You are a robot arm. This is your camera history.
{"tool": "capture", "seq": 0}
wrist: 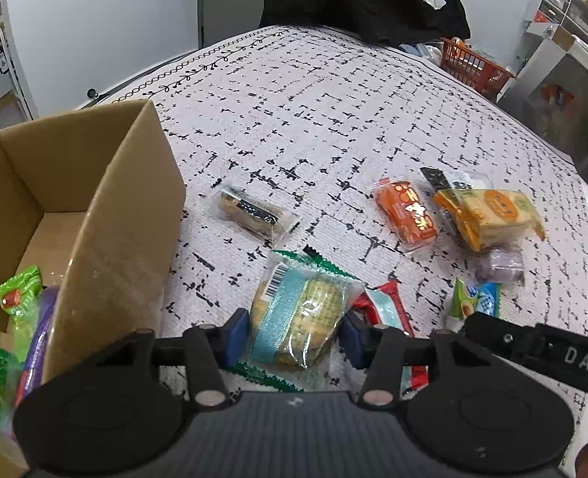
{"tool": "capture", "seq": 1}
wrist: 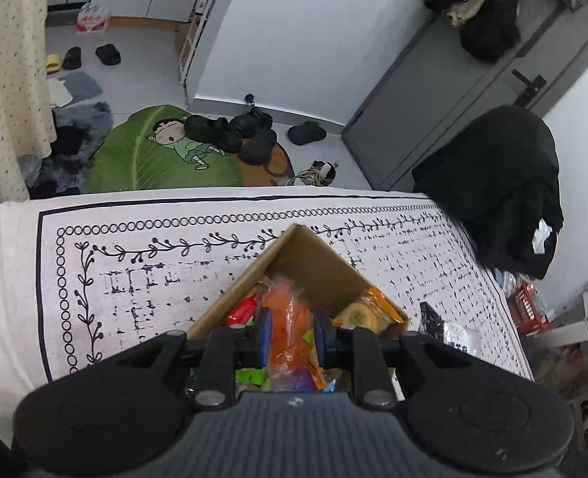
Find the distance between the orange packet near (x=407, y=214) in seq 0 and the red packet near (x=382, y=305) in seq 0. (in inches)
2.9
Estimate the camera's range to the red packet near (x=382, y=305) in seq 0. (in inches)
5.9
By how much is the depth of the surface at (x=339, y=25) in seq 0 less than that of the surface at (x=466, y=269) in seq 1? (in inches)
4.0
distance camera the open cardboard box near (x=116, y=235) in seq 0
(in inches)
3.7
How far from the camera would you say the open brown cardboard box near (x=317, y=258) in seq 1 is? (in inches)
10.7
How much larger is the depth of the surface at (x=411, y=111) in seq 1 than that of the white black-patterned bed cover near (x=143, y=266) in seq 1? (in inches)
36.6
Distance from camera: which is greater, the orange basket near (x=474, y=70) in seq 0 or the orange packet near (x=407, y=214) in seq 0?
orange basket
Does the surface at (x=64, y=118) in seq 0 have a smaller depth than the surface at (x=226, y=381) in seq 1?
No
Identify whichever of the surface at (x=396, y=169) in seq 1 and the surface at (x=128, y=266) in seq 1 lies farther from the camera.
surface at (x=396, y=169) in seq 1
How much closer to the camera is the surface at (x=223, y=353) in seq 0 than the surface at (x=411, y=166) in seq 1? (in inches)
44.5
